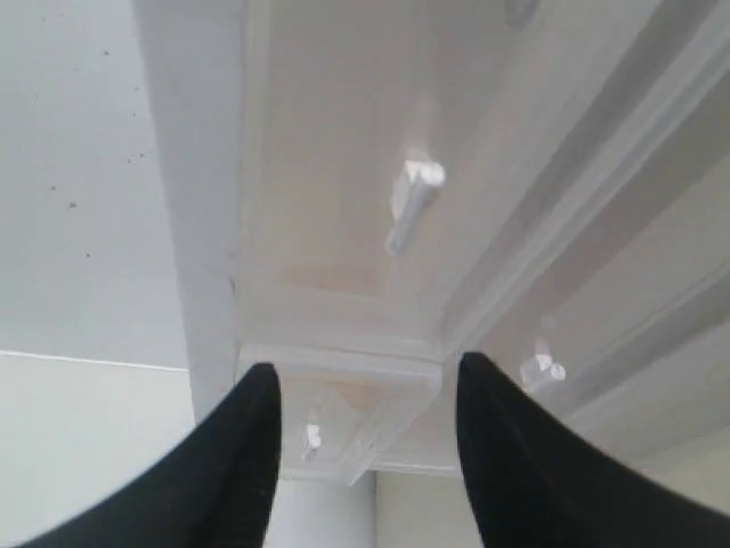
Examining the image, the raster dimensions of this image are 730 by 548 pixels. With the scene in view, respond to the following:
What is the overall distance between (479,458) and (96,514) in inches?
2.15

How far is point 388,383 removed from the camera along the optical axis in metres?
0.223

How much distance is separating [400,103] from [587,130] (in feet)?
0.143

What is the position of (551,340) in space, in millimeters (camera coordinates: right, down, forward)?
(72, 35, 215)

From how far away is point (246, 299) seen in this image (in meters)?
0.182

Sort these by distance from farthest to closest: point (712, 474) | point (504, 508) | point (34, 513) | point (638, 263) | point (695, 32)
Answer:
point (34, 513) → point (712, 474) → point (638, 263) → point (695, 32) → point (504, 508)

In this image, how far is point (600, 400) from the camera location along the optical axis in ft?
0.851

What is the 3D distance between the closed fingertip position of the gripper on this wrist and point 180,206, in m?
0.063

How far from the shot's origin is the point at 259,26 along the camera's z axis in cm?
9.9

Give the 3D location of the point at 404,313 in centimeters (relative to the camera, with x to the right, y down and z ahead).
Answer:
(1.5, 2.3, 20.1)

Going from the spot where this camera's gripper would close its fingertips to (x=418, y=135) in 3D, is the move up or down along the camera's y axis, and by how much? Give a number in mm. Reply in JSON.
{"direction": "up", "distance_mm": 59}

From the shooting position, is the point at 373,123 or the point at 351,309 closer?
the point at 373,123

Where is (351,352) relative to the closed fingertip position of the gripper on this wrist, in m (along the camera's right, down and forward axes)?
(-0.004, 0.007, 0.091)

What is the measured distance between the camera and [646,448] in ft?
0.977

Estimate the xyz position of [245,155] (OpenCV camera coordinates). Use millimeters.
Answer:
(-26, -21, 123)

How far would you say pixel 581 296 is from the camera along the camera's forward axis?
19.0 centimetres

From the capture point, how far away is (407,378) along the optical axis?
21.8 cm

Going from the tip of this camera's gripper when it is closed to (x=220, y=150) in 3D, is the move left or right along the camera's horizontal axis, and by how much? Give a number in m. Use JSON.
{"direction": "left", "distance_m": 0.030}

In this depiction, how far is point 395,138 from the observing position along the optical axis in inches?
5.25

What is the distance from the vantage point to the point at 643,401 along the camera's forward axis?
0.258 m

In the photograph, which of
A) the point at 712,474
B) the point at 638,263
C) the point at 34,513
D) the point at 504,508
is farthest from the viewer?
the point at 34,513

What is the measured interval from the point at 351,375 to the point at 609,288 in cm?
9.6

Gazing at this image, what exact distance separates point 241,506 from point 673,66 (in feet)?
0.380

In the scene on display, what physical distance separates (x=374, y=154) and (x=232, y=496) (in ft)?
0.268

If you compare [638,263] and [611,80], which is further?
[638,263]

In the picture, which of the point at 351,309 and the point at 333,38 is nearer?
the point at 333,38
